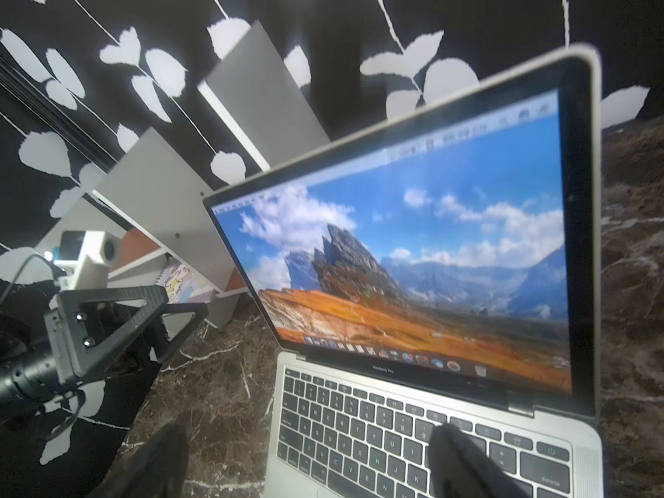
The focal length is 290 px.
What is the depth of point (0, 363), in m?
0.247
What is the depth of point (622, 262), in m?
0.317
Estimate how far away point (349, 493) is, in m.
0.293
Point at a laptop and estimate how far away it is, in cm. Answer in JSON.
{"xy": [414, 246], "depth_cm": 19.8}
